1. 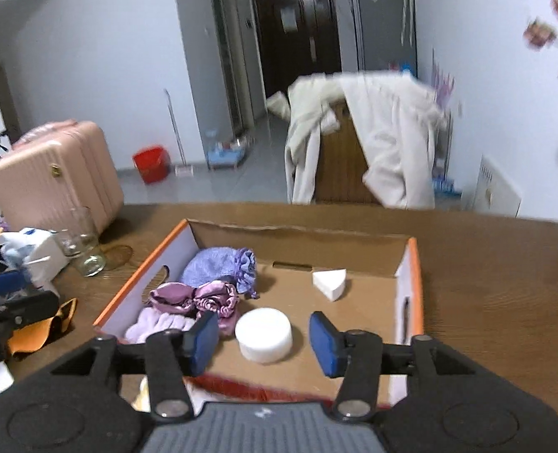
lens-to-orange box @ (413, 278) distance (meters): 0.31
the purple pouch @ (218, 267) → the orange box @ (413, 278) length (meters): 0.25
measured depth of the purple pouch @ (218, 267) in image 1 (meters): 0.40
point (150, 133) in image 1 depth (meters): 2.75
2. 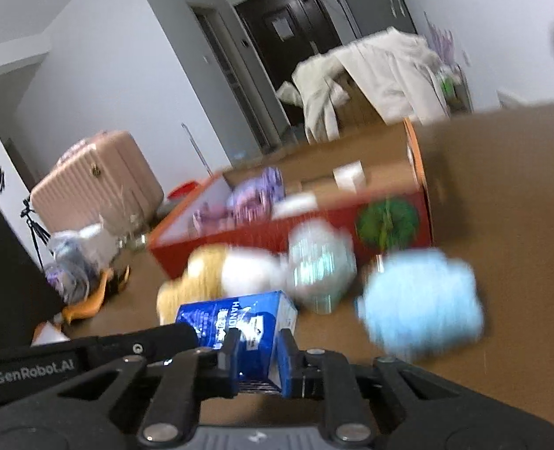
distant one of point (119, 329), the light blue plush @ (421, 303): point (119, 329)
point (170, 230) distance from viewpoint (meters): 0.43
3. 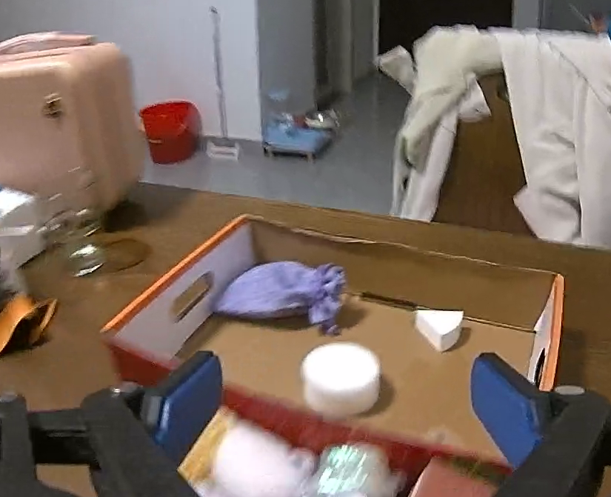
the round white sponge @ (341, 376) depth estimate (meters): 0.42
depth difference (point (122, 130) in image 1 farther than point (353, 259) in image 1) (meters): 2.36
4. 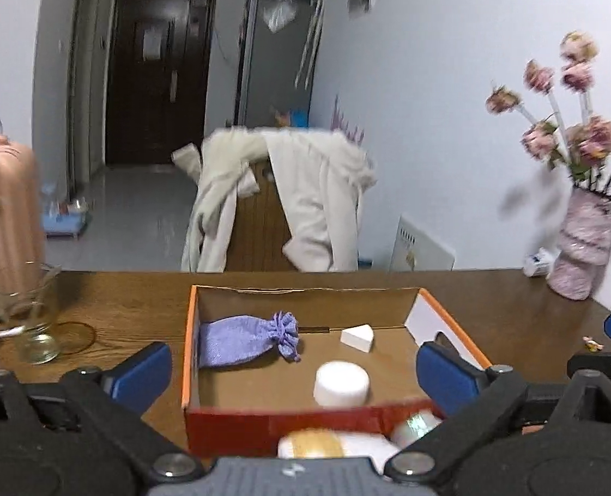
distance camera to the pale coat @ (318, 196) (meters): 1.22
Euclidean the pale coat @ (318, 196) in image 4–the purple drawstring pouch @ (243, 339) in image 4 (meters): 0.80
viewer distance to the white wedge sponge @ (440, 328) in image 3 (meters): 0.48
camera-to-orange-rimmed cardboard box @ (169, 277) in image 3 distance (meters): 0.48
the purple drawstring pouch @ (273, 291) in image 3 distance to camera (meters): 0.51
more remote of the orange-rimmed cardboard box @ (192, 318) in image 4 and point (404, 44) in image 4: point (404, 44) in image 4
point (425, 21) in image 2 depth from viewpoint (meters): 1.94
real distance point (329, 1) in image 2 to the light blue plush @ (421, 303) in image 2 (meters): 4.77
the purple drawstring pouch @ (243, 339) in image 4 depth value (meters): 0.47
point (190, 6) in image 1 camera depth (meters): 2.23
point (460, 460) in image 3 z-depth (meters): 0.30
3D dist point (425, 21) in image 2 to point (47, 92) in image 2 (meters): 3.78
